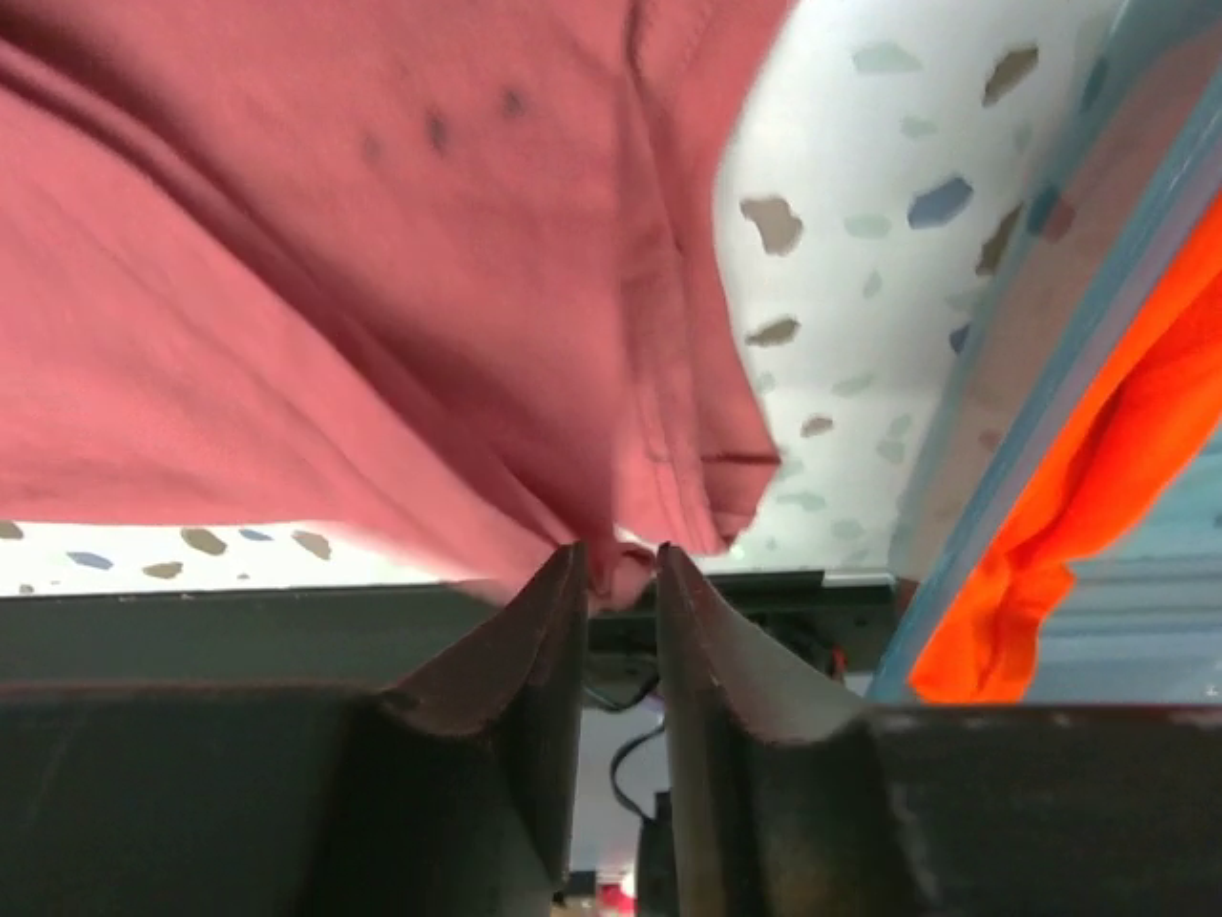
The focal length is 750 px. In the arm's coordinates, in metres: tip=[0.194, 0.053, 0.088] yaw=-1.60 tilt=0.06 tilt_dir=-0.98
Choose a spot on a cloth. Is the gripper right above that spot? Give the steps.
Cloth: pixel (1148, 411)
Going straight down, the gripper lands at: (607, 322)
Offset right in the picture: about 0.129 m
Offset up in the picture: about -0.001 m
Picture right, in the arm's axes = (cos(yaw), sin(yaw)) = (cos(-1.60), sin(-1.60)) = (-0.029, -1.000)
Picture up, in the arm's axes = (-sin(yaw), cos(yaw)) = (1.000, -0.029)
Move = offset right * picture right + offset up * picture up = 0.129 * (-0.029, -1.000) + (-0.001) * (1.000, -0.029) = (-0.005, -0.129) m
Goal = tip + move = (0.194, 0.053) + (-0.005, -0.129) = (0.189, -0.076) m
Distance to move = sqrt((-0.005)^2 + (-0.129)^2) = 0.129 m
Lined up (within 0.02 m)? 0.129 >= 0.02, so no
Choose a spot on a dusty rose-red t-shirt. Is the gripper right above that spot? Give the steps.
Dusty rose-red t-shirt: pixel (358, 262)
Going straight down, the gripper lands at: (607, 322)
Offset right in the picture: about -0.063 m
Offset up in the picture: about 0.018 m
Picture right, in the arm's axes = (cos(yaw), sin(yaw)) = (cos(-1.60), sin(-1.60)) = (-0.029, -1.000)
Picture up, in the arm's axes = (-sin(yaw), cos(yaw)) = (1.000, -0.029)
Move = offset right * picture right + offset up * picture up = -0.063 * (-0.029, -1.000) + 0.018 * (1.000, -0.029) = (0.020, 0.062) m
Goal = tip + move = (0.194, 0.053) + (0.020, 0.062) = (0.214, 0.115) m
Distance to move = sqrt(0.020^2 + 0.062^2) = 0.065 m
Lined up (within 0.02 m)? 0.065 >= 0.02, so no
